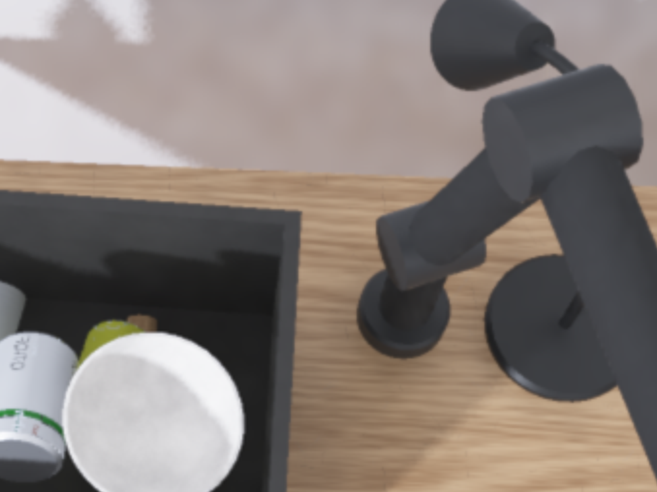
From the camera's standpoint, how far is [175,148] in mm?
1848

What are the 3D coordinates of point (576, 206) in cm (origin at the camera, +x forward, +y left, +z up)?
(82.4, -15.0, 2.4)

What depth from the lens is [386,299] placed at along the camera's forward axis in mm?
1280

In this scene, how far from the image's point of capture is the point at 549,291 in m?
1.361

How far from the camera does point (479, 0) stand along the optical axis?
1.168 metres

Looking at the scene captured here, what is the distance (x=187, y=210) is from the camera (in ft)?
3.730

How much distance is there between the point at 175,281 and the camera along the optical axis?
1.266 metres

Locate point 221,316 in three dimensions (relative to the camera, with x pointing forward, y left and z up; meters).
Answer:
(1.331, 0.108, -0.071)

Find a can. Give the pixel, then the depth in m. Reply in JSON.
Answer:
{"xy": [26, 407], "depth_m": 1.056}

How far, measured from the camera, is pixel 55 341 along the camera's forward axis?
1109 mm

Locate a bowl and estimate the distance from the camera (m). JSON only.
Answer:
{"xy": [152, 421], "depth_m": 1.125}

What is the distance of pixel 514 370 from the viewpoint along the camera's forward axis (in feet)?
4.339
